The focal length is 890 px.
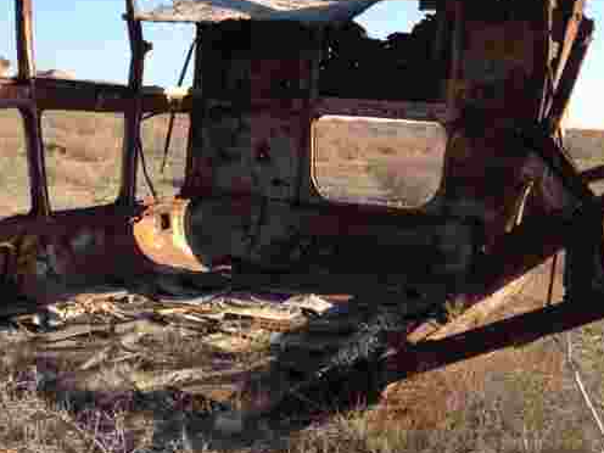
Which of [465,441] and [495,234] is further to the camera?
[495,234]

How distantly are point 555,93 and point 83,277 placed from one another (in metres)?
4.31

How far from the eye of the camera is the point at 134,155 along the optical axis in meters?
8.20

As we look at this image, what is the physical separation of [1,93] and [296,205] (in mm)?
3182

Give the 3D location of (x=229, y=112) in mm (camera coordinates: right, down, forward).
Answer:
(-736, -1157, 8984)

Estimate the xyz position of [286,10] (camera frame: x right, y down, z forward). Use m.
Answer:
(-0.14, -1.93, 7.90)

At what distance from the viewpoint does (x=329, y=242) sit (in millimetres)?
8596

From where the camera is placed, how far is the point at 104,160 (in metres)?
26.1

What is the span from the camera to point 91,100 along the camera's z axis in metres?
7.47

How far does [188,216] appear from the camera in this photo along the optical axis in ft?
29.4

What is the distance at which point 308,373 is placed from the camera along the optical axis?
5.45 metres

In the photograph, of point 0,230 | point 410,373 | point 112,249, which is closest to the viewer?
point 410,373

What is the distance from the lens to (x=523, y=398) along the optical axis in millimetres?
5846

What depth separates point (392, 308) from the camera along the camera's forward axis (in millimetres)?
6792

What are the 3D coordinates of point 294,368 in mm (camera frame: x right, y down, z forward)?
(-51, 872, 5527)

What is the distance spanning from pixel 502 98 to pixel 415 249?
5.13 ft

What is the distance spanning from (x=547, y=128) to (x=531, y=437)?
2.46 m

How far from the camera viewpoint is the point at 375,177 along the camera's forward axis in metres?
27.9

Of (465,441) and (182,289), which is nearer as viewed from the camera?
(465,441)

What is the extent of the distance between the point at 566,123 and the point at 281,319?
3.55 metres

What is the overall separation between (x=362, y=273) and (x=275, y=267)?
851mm

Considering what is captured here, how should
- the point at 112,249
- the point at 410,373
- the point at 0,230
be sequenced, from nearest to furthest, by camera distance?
the point at 410,373 → the point at 0,230 → the point at 112,249
